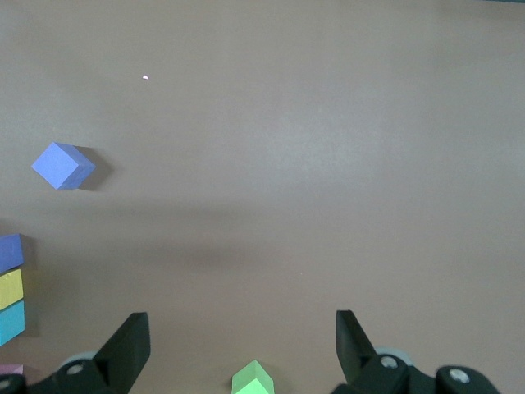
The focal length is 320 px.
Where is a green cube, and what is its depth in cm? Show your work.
Location: (252, 379)
Endpoints: (233, 377), (270, 377)
Size in the image = 270 − 233 = 37 px
Physical size ≈ 7.4 cm
Distance = focal length × physical size / size in the image = 320 × 7.4 / 37 = 64.0 cm
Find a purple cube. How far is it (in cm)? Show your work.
Location: (62, 166)
Endpoints: (49, 182), (78, 150)
Size in the image = √((78 − 49)² + (182 − 150)²) = 43 px
Physical size ≈ 7.8 cm
Distance = focal length × physical size / size in the image = 320 × 7.8 / 43 = 58.0 cm
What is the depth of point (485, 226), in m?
0.634
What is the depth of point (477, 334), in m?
0.654
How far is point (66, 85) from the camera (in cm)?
59.2
